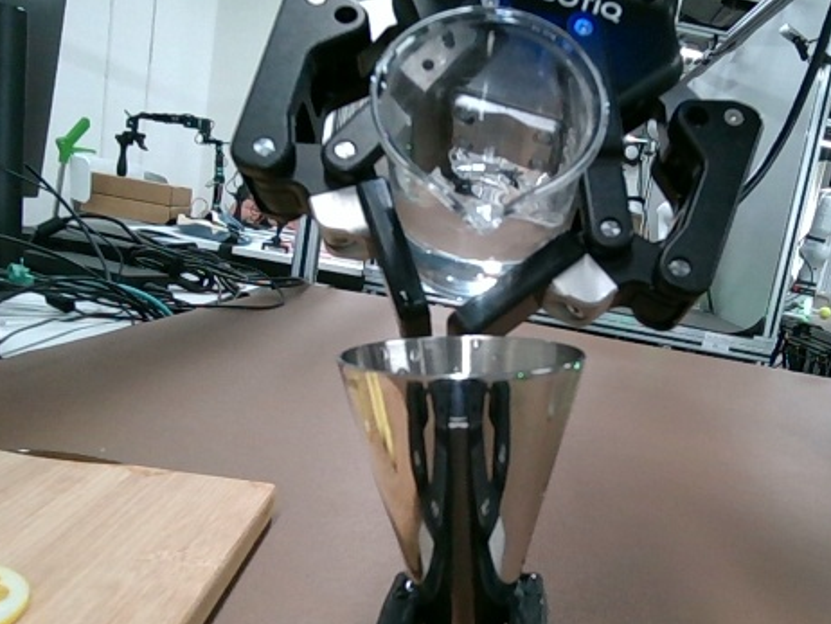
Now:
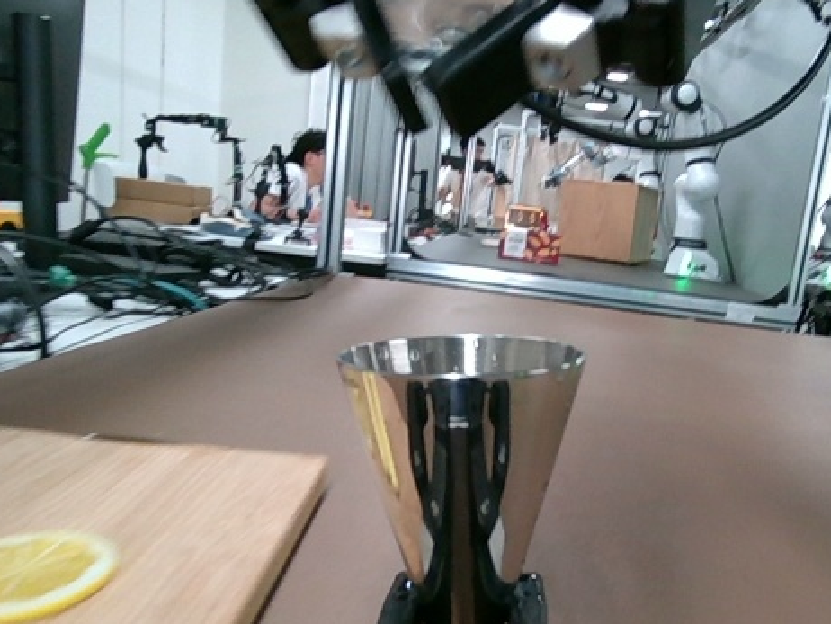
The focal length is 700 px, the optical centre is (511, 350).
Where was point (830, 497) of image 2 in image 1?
[794, 543]
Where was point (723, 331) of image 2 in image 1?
[699, 361]
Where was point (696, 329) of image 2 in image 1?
[672, 358]
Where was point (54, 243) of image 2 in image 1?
[14, 240]
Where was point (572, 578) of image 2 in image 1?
out of view
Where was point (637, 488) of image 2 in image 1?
[599, 527]
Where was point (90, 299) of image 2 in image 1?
[48, 300]
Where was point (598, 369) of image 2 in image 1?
hidden
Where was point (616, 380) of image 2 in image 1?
[586, 409]
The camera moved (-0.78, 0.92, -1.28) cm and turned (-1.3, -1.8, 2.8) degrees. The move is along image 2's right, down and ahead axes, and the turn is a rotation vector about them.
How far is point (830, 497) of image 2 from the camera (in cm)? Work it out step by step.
In image 1: (794, 543)
Lens distortion: small
Without the rotation = (794, 543) rotated by (1.3, 1.8, -2.8) degrees = (827, 514)
Parallax in y = 514 - 497 = 17 px
Pixels from centre = 514 - 350 = 164 px
Depth = (focal length * move down - pixels from centre * move ahead) / parallax = (700 * 0.92 - 164 * (-1.28)) / 17 = (644 - (-209.92)) / 17 = 853.92 / 17 = 50.2 cm
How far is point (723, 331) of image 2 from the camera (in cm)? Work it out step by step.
In image 1: (699, 361)
Lens distortion: small
Without the rotation = (699, 361) rotated by (1.3, 1.8, -2.8) degrees = (723, 335)
Parallax in y = 335 - 331 = 4 px, too small to triangulate
Estimated depth ~ 132.5 cm
